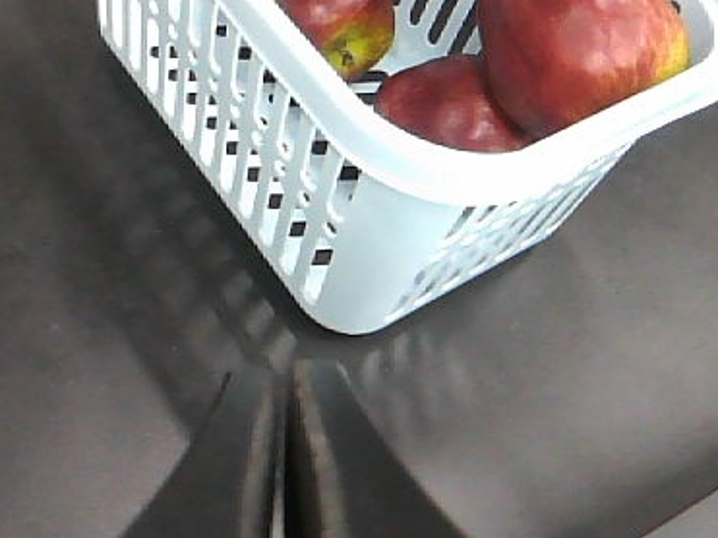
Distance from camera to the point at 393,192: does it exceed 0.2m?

yep

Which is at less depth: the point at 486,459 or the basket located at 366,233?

Looks like the basket located at 366,233.

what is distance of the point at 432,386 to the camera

Estimated at 42.7cm.

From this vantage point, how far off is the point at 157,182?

About 45.6cm.

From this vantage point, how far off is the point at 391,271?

37.1cm.

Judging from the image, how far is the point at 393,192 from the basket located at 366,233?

Approximately 3.6cm.

